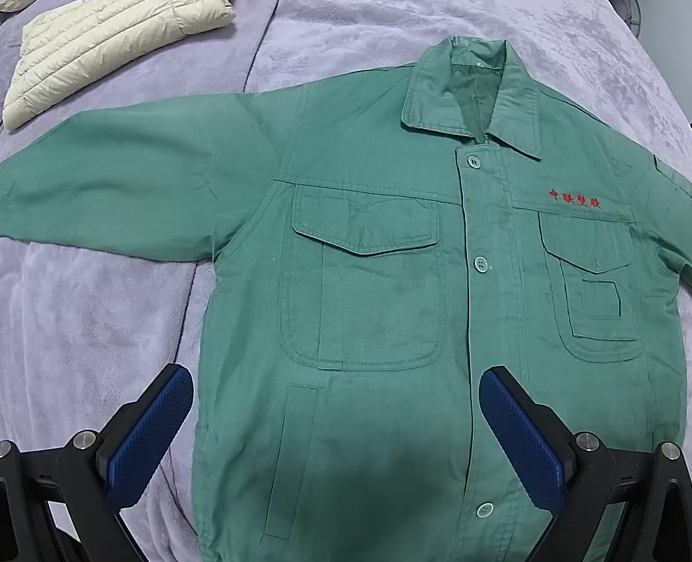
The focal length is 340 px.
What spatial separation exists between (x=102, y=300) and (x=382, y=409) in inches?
10.75

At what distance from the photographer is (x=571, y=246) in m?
0.30

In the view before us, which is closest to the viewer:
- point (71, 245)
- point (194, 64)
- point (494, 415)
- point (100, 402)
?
point (494, 415)

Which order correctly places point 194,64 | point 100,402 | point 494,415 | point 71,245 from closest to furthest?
1. point 494,415
2. point 100,402
3. point 71,245
4. point 194,64

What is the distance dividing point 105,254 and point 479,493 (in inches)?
15.88

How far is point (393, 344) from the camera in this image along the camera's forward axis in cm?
27.3

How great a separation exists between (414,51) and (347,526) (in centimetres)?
51.9

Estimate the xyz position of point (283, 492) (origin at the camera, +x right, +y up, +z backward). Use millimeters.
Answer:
(-48, -170, -234)

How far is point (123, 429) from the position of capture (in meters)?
0.07

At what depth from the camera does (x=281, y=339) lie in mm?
271

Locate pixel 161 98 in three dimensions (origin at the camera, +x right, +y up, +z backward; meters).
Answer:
(-0.222, 0.219, -0.326)

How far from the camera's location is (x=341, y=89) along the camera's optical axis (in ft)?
1.14

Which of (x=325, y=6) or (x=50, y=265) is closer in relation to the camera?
(x=50, y=265)

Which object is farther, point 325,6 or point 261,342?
point 325,6

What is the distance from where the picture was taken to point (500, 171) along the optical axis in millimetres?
328

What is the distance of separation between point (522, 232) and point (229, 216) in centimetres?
28.3

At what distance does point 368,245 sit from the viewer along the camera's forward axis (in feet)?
0.98

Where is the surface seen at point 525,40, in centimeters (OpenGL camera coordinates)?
(27.3, 35.3, -36.3)

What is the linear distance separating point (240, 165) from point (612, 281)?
0.41 metres

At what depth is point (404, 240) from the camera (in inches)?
11.86

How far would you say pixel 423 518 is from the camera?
22.1 cm

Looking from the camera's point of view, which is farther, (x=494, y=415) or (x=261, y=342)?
(x=261, y=342)

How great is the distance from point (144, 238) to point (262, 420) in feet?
0.65
